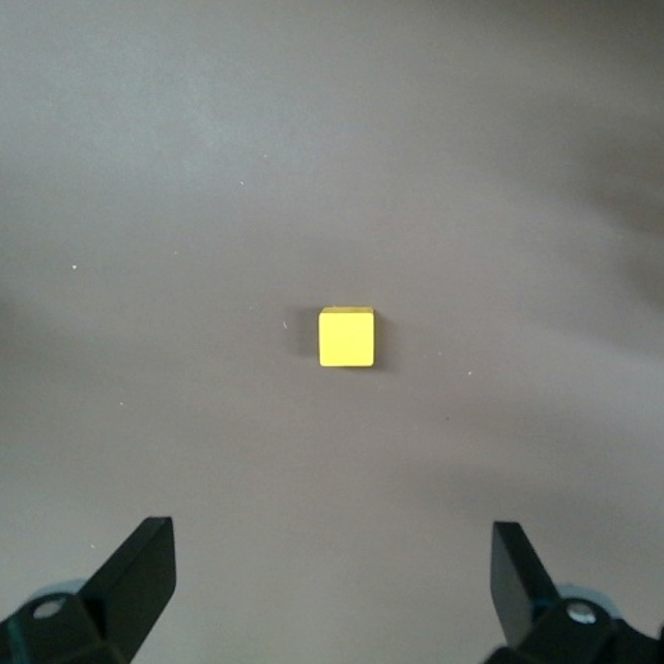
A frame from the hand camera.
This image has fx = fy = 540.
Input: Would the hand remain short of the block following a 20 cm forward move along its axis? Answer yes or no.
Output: yes
